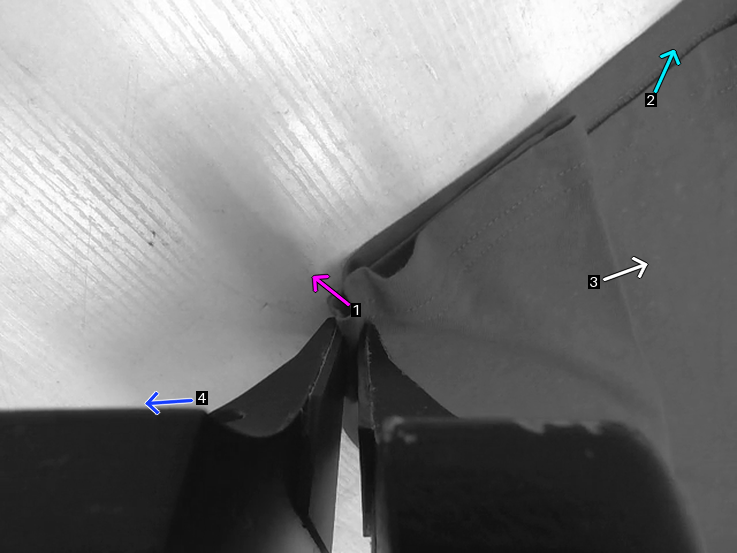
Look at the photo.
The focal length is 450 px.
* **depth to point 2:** 15 centimeters
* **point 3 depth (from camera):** 18 centimeters
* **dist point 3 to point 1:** 13 centimeters
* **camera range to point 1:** 14 centimeters
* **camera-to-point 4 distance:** 14 centimeters
